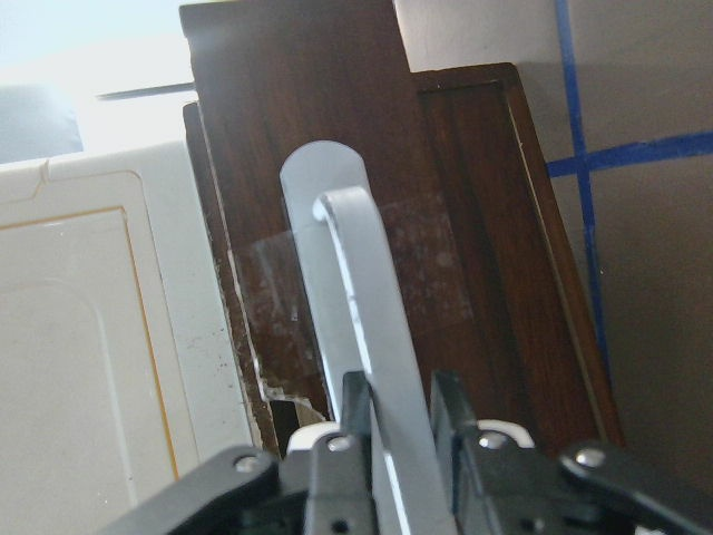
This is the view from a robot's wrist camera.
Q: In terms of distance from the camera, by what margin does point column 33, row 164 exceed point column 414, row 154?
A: About 72 mm.
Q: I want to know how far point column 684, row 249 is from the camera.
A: About 241 mm.
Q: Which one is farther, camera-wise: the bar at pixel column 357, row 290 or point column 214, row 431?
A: That's point column 214, row 431.
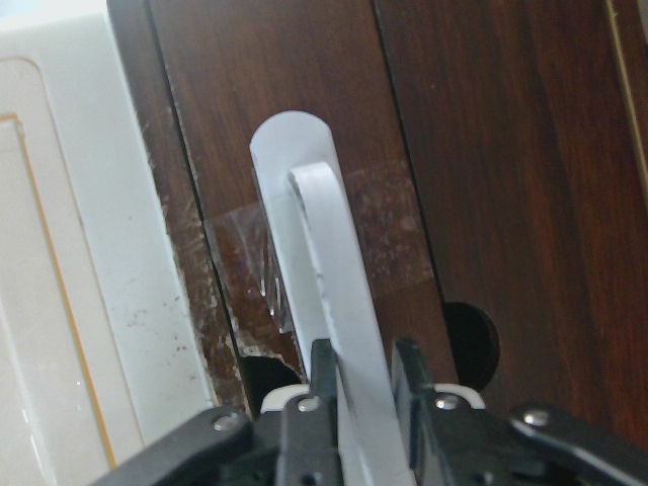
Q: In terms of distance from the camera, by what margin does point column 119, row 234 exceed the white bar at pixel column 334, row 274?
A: About 26 mm.
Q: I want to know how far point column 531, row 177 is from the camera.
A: About 188 mm.
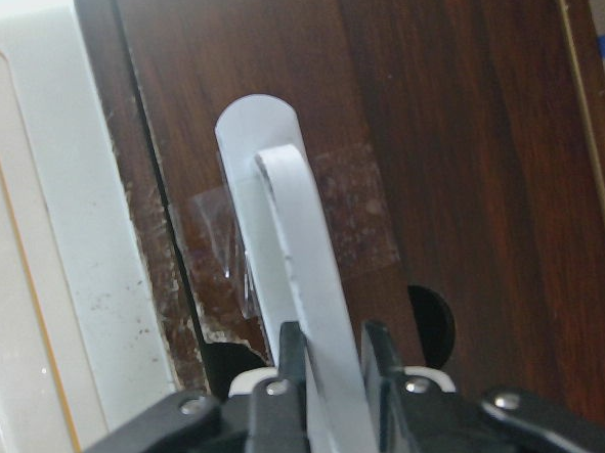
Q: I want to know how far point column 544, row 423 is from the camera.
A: About 94 mm.
